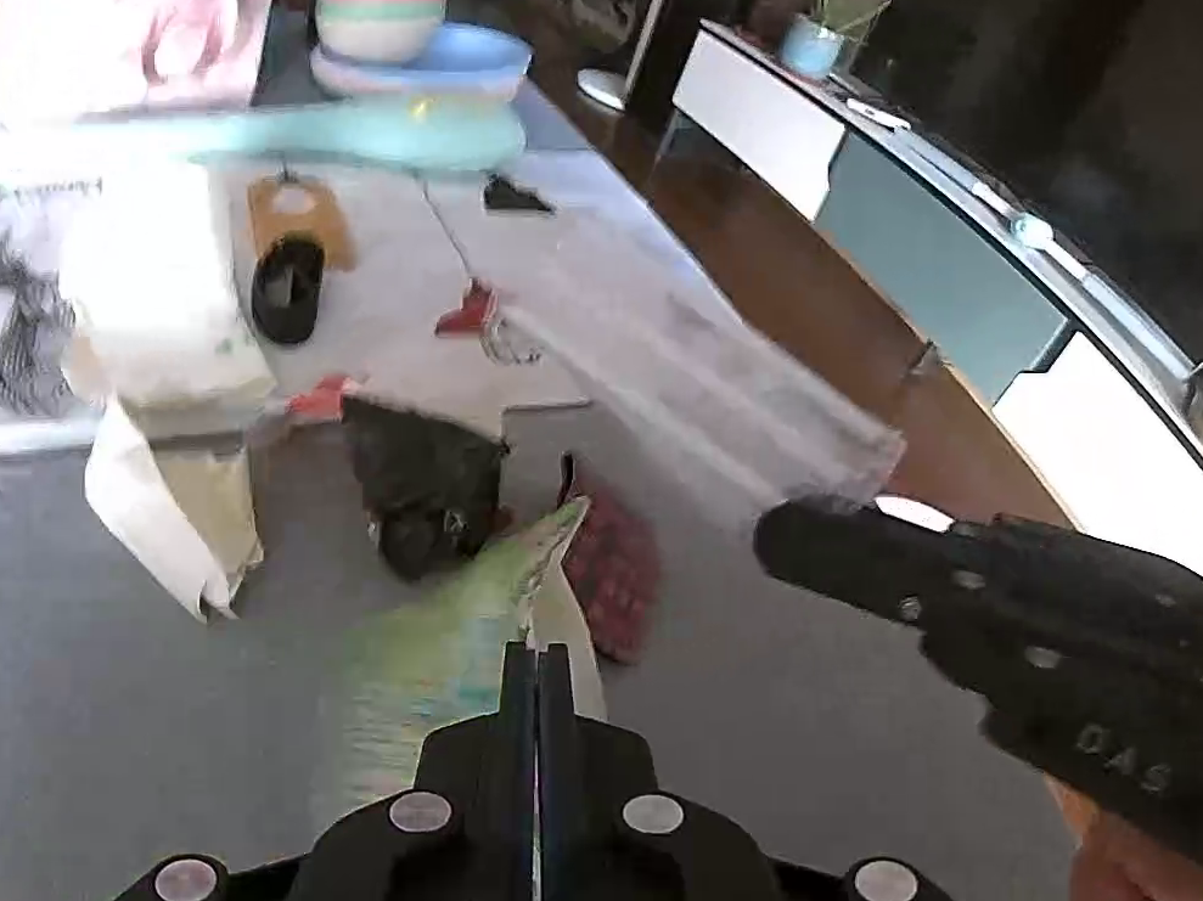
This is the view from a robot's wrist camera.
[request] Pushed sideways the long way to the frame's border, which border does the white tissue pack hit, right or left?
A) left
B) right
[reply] B) right
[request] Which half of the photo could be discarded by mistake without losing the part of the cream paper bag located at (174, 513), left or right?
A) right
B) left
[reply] A) right
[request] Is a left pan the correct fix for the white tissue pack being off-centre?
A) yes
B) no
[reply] A) yes
